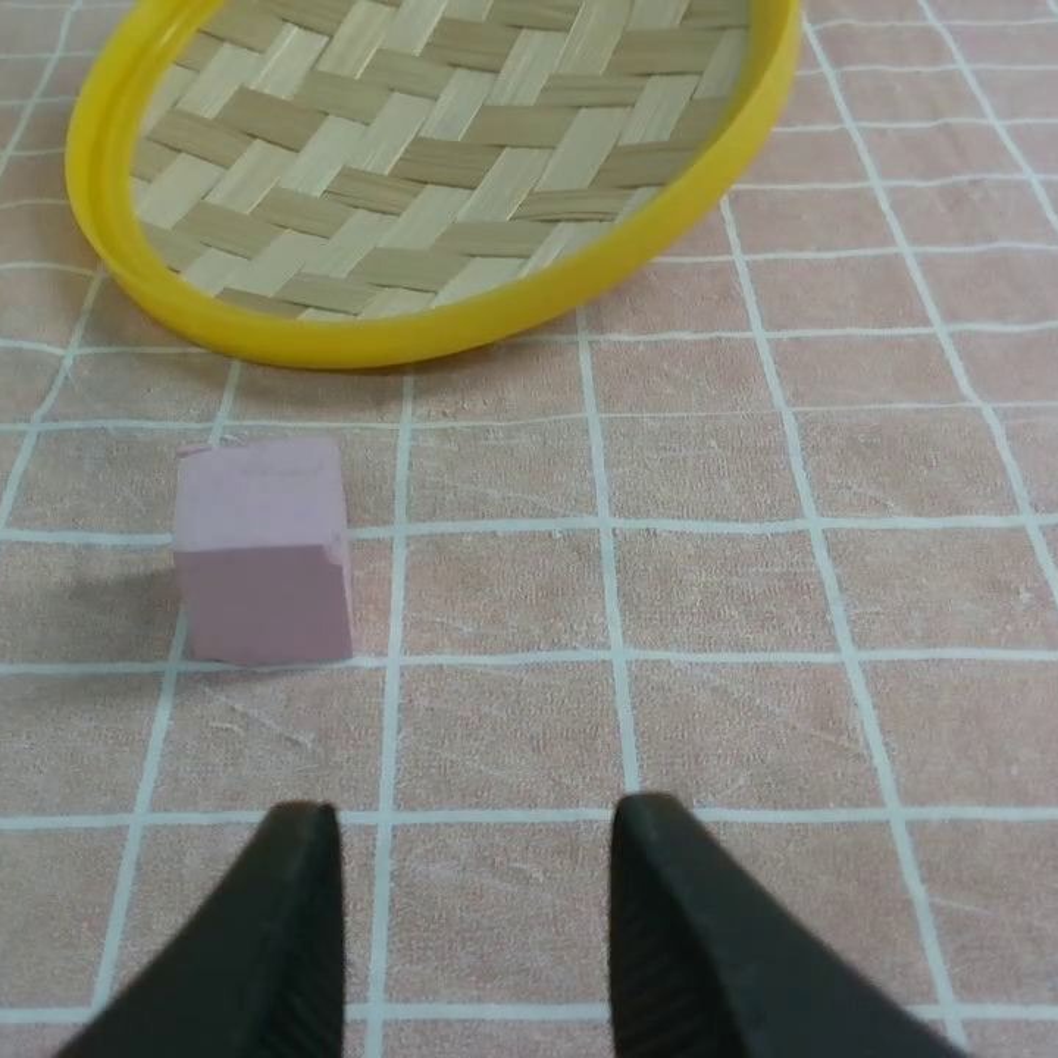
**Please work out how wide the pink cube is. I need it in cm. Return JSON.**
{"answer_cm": 3.4}

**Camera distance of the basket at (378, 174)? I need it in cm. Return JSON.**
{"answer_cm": 41.3}

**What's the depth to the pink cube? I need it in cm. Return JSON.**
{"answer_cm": 26.8}

